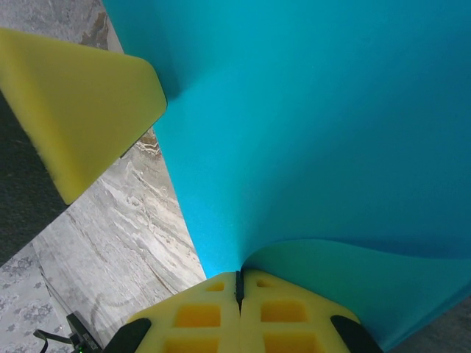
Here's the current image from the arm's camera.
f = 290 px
the paper at (309, 125) lateral offset (centimetres; positive means left): -1.4
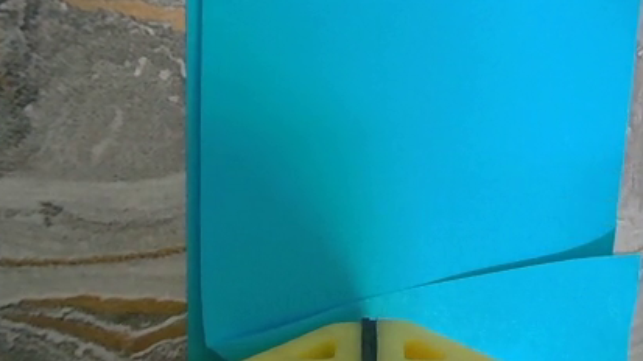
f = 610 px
the paper at (413, 19) lateral offset (centimetres; count left as positive): -0.7
